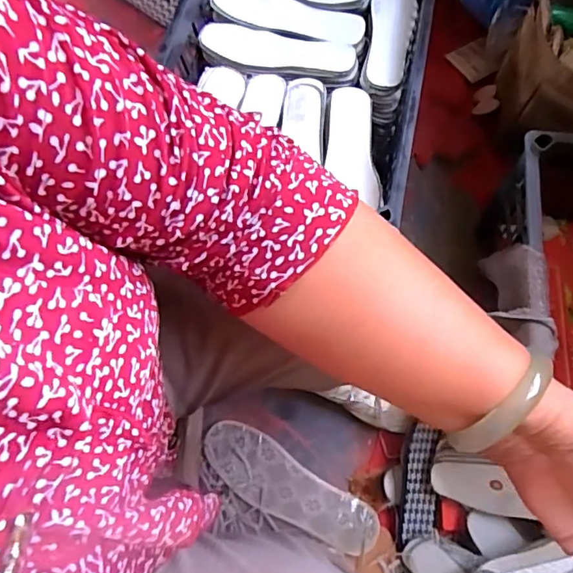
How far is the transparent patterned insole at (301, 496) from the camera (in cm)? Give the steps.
Endpoints: (205, 434), (371, 548)
True span ~ 28.0 cm
Span in the image = sqrt((371 - 205)**2 + (548 - 434)**2) = 201 px
Focal length ~ 520 px
Distance from the camera = focal length * true span / span in the image = 520 * 28.0 / 201 = 72.4 cm
